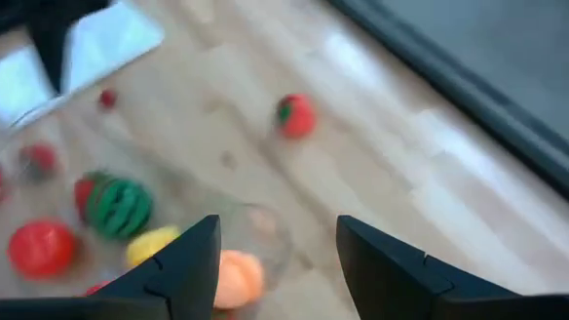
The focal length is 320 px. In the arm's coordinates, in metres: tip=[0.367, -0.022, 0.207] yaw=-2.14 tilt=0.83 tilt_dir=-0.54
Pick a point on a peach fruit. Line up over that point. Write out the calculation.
Peach fruit: pixel (238, 278)
Going straight down, the gripper lands at: (277, 297)
Error right in the image ~ -0.034 m
Error up in the image ~ 0.010 m
Image right, in the arm's axes = (cos(yaw), sin(yaw)) = (cos(-2.14), sin(-2.14)) = (-0.539, -0.842)
Image up, in the arm's axes = (-sin(yaw), cos(yaw)) = (0.842, -0.539)
Move = error right * image right + error up * image up = -0.034 * (-0.539, -0.842) + 0.010 * (0.842, -0.539) = (0.027, 0.023) m
New position = tip + move = (0.367, -0.022) + (0.027, 0.023) = (0.394, 0.001) m
Distance to move = sqrt(0.027**2 + 0.023**2) = 0.035 m
Lined up to begin with (within 0.02 m)? 0.035 >= 0.02, so no
